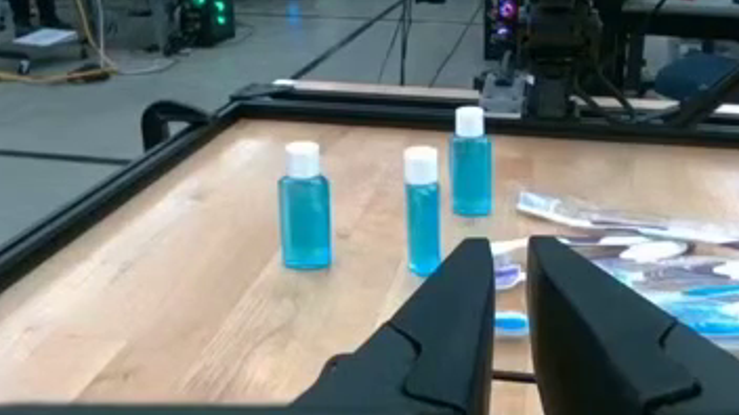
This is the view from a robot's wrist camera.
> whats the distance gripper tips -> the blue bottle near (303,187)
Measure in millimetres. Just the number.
369
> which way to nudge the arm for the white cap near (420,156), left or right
left
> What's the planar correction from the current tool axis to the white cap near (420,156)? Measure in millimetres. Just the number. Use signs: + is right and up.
[-25, -109]
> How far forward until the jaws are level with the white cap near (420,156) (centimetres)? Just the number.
32.6
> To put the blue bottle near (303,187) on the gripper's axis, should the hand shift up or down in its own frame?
down
